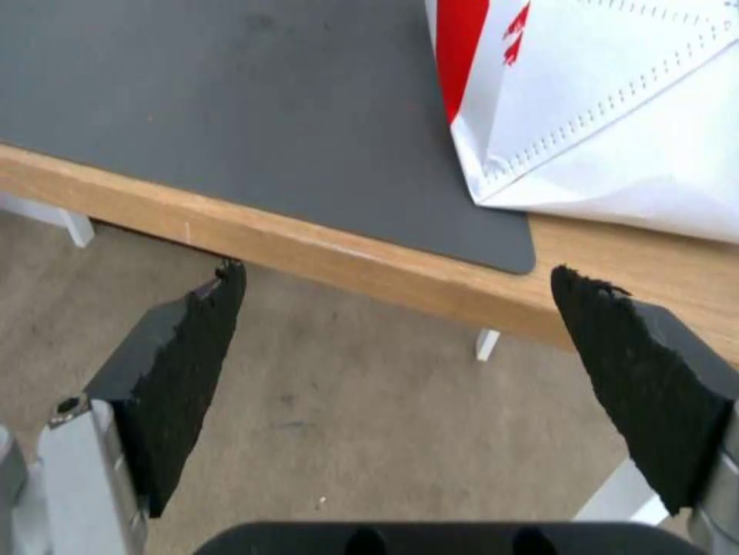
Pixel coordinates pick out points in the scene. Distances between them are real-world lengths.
**what is distance between the spot at 11,250 and the spot at 178,514**
81.1 cm

**Tell me: the spot at 580,165 or the spot at 587,418, which is nearer the camera?**
the spot at 580,165

**I want to know how far the spot at 355,462 is from the camera.**
91.0 cm

